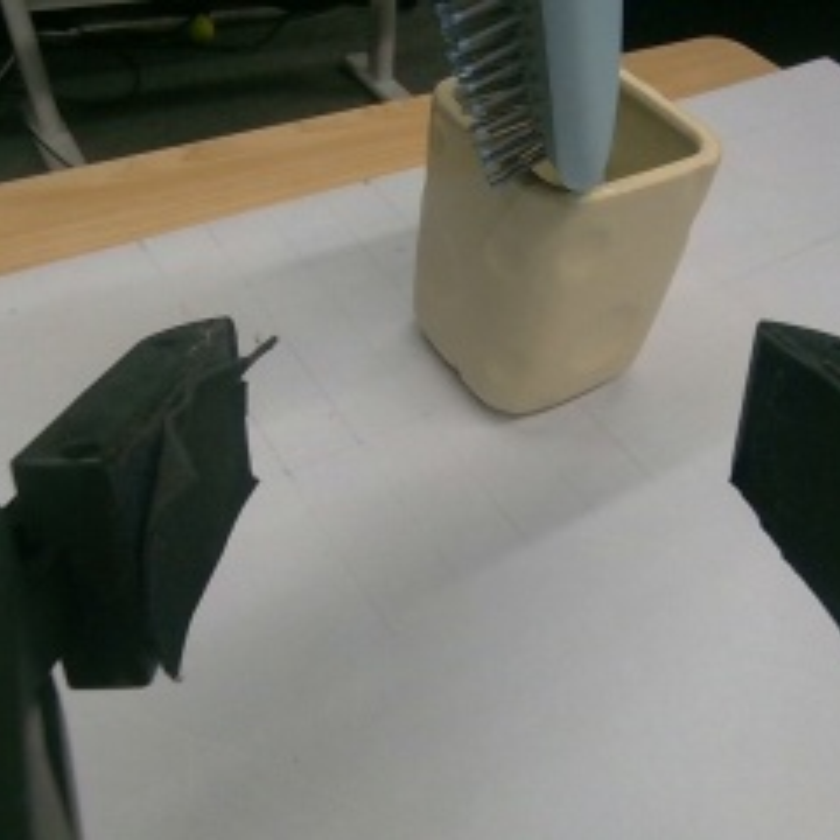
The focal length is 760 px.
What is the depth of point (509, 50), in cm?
17.7
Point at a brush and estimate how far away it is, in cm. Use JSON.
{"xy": [533, 47], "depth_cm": 17.6}
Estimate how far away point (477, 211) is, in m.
0.250
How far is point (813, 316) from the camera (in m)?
0.378
